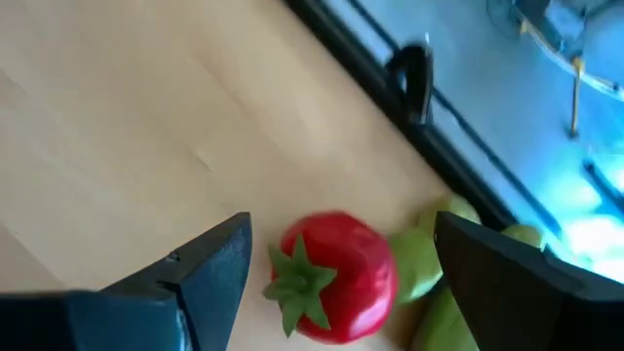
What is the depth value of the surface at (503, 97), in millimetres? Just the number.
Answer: 2004
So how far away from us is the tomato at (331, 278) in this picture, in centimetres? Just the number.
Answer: 15.0
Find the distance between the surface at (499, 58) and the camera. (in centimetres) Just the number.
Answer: 213.0
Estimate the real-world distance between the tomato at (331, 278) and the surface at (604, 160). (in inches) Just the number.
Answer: 119.6
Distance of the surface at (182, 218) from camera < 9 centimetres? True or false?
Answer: False
